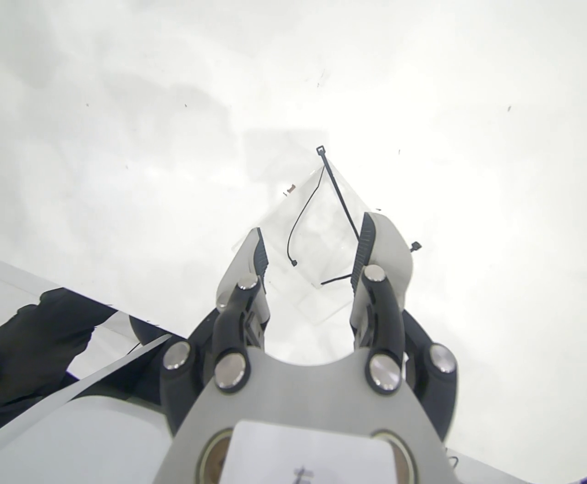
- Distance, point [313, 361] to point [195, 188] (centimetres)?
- They're about 21.5 centimeters apart.
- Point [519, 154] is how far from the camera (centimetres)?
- That's 15.2 centimeters.
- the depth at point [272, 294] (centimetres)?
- About 20.3 centimeters.
